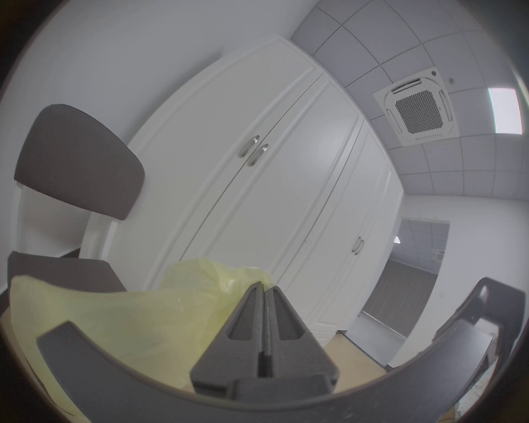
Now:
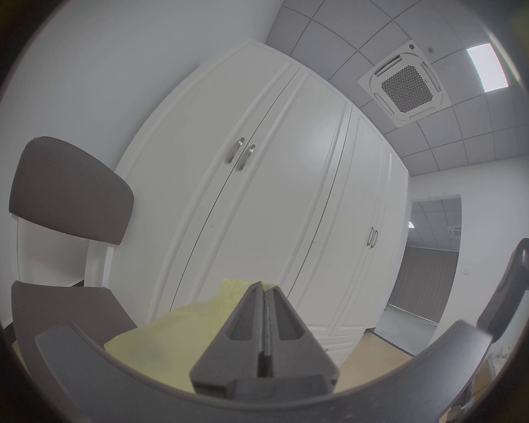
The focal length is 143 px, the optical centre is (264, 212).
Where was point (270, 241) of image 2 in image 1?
[267, 235]
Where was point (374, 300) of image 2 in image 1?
[350, 303]
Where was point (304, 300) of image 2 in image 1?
[288, 292]
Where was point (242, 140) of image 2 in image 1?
[257, 137]
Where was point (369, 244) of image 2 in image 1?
[353, 252]
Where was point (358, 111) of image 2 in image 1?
[367, 126]
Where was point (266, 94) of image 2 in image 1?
[285, 95]
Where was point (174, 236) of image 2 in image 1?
[180, 219]
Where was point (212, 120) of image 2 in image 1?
[231, 112]
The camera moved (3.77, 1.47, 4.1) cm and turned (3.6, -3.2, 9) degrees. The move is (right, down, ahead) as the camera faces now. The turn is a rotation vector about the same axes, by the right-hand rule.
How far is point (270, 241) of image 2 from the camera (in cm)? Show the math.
Same point in image 1: (267, 235)
Lens distortion: small
Without the rotation = (267, 235) rotated by (-3.6, 3.2, -9) degrees = (279, 243)
Shift in x = 279 - 270 = 9 px, too small to triangulate
Depth ≈ 50.0 cm
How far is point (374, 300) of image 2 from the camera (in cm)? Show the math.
Same point in image 1: (350, 303)
Lens distortion: too large to triangulate
Depth ≈ 70.1 cm
